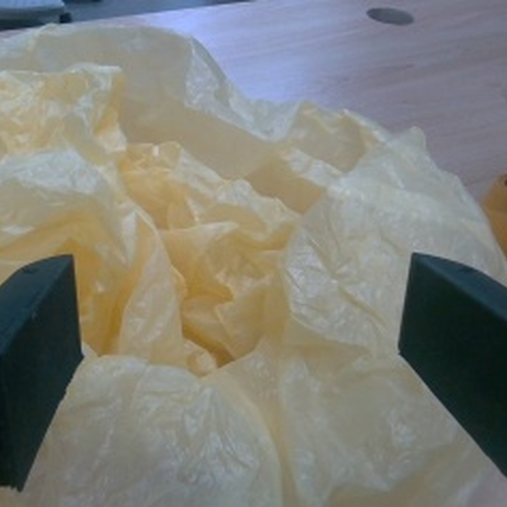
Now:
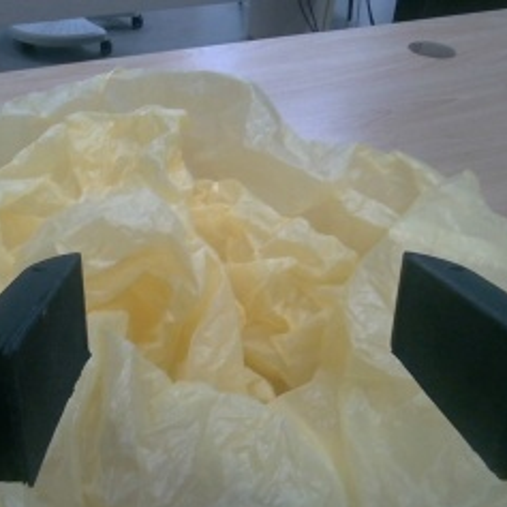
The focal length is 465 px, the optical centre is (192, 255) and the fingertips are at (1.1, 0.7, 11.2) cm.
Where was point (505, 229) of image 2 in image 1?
[452, 186]
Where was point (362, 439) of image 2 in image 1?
[300, 409]
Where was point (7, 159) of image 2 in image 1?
out of view
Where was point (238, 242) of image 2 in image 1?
[179, 208]
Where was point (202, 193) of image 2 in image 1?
[142, 158]
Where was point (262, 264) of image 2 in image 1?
[201, 229]
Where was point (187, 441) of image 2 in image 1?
[107, 419]
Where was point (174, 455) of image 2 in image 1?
[91, 434]
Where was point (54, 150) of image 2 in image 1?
out of view
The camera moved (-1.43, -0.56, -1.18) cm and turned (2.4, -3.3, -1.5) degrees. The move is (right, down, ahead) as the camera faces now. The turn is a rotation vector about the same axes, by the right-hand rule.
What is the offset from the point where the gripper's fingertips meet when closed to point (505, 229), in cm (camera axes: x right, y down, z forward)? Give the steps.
Same point in image 1: (452, 186)
Lens distortion: small
Corrected for the turn = (452, 186) rotated by (-2.4, 3.3, 1.5) degrees = (488, 211)
Disparity in y = 211 - 229 = -18 px
Pixels from centre = 211 - 255 = -44 px
Depth = (focal length × move down - pixels from centre × move ahead) / disparity = (465 × (-0.56) - (-44) × (-1.18)) / (-18) = (-260.4 - 51.92) / (-18) = -312.32 / (-18) = 17.4 cm
Right of the camera ≈ 11.9 cm
Down from the camera ≈ -1.0 cm
Offset = (right, down, depth) - fingertips = (11.9, -1.0, 17.4) - (1.1, 0.7, 11.2) = (10.8, -1.7, 6.2) cm
If I closed now, would that point be between the fingertips? no
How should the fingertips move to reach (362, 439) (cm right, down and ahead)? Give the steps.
Same point in image 1: (300, 409)
Lens distortion: small
Corrected for the turn = (300, 409) rotated by (-2.4, 3.3, 1.5) degrees = (326, 437)
Disparity in x = 326 - 362 = -36 px
Pixels from centre = 326 - 192 = 134 px
Depth = (focal length × move right - pixels from centre × move ahead) / disparity = (465 × (-1.43) - 134 × (-1.18)) / (-36) = (-664.95 - (-158.12)) / (-36) = -506.83 / (-36) = 14.1 cm
Right of the camera = (x - centre x) × depth / focal length = (362 - 192) × 14.1 / 465 = 5.2 cm
Down from the camera = (y - centre y) × depth / focal length = (439 - 255) × 14.1 / 465 = 5.6 cm
Offset = (right, down, depth) - fingertips = (5.2, 5.6, 14.1) - (1.1, 0.7, 11.2) = (4.1, 4.9, 2.9) cm
If I closed now, would that point be between the fingertips? no
